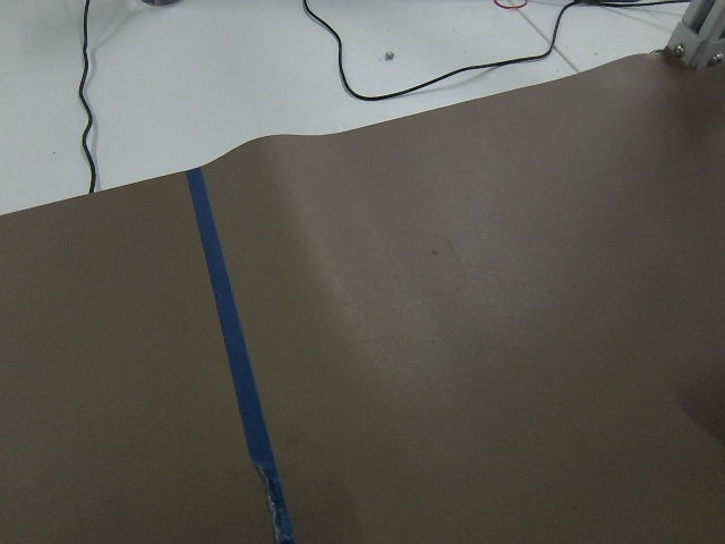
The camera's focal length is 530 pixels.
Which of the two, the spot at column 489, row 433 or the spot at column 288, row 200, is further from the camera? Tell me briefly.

The spot at column 288, row 200 lies farther out.

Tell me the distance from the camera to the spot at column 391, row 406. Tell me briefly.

Looks like 10.0 inches.

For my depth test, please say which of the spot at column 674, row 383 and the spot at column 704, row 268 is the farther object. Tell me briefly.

The spot at column 704, row 268, I'd say.

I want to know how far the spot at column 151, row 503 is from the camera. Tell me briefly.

Depth: 9.1 inches.

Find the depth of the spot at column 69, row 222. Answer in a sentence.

The camera is 12.7 inches from the spot at column 69, row 222.

